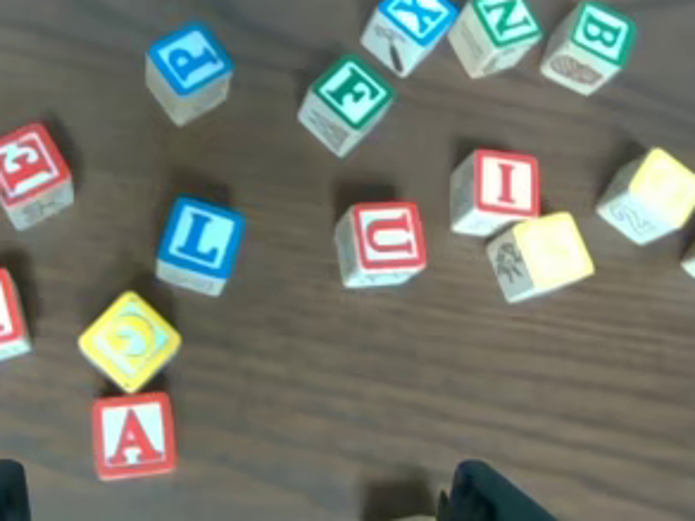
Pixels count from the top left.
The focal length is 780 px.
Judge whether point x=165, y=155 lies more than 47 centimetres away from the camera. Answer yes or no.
no
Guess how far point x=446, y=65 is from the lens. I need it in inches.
16.0 inches
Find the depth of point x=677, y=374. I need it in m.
0.392 metres
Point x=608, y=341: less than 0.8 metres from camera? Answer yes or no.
yes
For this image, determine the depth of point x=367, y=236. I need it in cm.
33.8 centimetres
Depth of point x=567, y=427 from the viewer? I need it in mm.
371 millimetres
